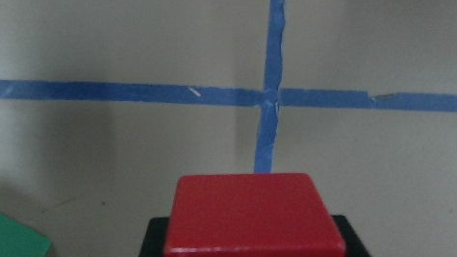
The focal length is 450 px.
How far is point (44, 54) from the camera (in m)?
0.21
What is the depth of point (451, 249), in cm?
23.7
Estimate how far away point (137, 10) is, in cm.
20.9
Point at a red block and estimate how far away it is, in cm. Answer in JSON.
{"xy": [254, 242], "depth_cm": 12.1}
